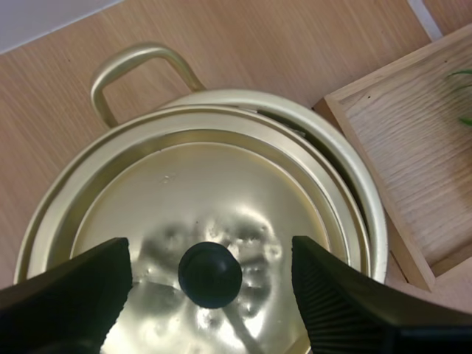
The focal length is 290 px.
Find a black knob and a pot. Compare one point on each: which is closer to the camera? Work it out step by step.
Black knob: at (210, 274), depth ~ 12.0 cm
Pot: at (241, 169), depth ~ 15.7 cm
Compare the depths: 12.0 < 15.7
Closer to the camera: black knob
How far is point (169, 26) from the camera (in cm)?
23.5
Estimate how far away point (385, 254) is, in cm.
15.8
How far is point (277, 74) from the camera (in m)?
0.237
